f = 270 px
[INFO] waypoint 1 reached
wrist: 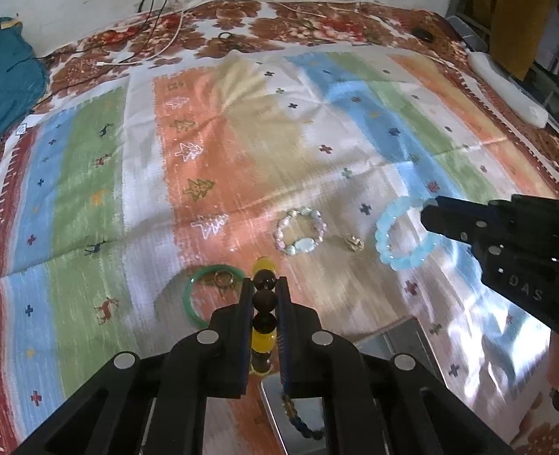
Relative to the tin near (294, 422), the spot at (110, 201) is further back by 10.4 cm.
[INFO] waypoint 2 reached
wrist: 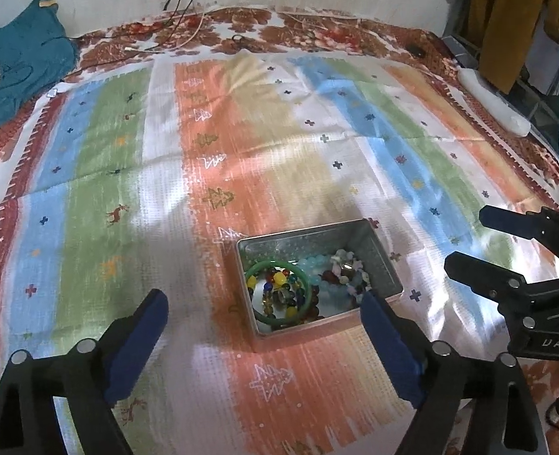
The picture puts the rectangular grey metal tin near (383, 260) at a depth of 25.3 cm.
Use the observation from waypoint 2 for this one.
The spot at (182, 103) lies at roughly 45.7 cm from the camera.
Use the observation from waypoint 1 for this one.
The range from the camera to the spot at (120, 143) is 36.3 cm.
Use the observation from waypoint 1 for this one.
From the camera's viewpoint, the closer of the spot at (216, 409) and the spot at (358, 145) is the spot at (216, 409).
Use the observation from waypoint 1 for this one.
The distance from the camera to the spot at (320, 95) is 46.1 cm.
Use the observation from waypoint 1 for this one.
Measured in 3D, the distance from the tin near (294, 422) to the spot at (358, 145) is 38.1 cm.
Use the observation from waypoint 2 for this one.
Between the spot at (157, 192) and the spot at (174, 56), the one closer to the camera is the spot at (157, 192).
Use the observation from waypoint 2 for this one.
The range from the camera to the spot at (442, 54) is 85.9 cm.
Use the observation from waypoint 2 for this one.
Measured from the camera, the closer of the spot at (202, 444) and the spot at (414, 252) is the spot at (202, 444).
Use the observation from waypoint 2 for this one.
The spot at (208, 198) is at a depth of 34.6 cm.
